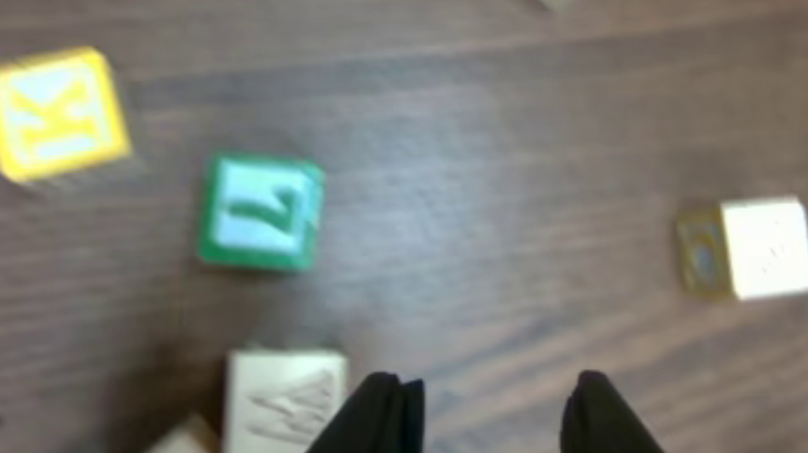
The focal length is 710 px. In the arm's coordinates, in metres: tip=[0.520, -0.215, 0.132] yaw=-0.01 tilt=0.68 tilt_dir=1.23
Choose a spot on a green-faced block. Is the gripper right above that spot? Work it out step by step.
Green-faced block: at (259, 228)
Spot straight below the gripper: (436, 397)
Error right in the picture ≈ -0.029 m
Error up in the picture ≈ 0.032 m
Picture right, in the arm's axes = (cos(yaw), sin(yaw)) = (cos(-0.01), sin(-0.01)) = (1.000, -0.010)
Picture up, in the arm's axes = (-sin(yaw), cos(yaw)) = (0.010, 1.000)
Move = error right × picture right + error up × picture up = -0.029 × (1.000, -0.010) + 0.032 × (0.010, 1.000) = (-0.029, 0.032) m
New position = tip + move = (0.520, -0.215) + (-0.029, 0.032) = (0.491, -0.183) m
Distance to move = √((-0.029)² + 0.032²) = 0.043 m
Lined up (within 0.02 m)? 0.043 ≥ 0.02, so no
